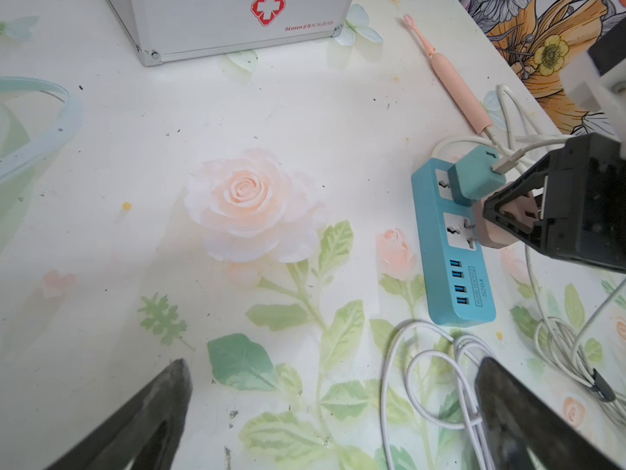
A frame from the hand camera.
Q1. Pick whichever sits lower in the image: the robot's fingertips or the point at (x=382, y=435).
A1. the point at (x=382, y=435)

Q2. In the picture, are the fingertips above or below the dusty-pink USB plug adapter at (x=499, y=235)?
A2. below

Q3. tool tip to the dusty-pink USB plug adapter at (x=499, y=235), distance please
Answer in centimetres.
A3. 22.3 cm

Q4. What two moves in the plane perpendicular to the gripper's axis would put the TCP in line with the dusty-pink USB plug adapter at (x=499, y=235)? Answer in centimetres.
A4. right: 14.6 cm and down: 4.7 cm

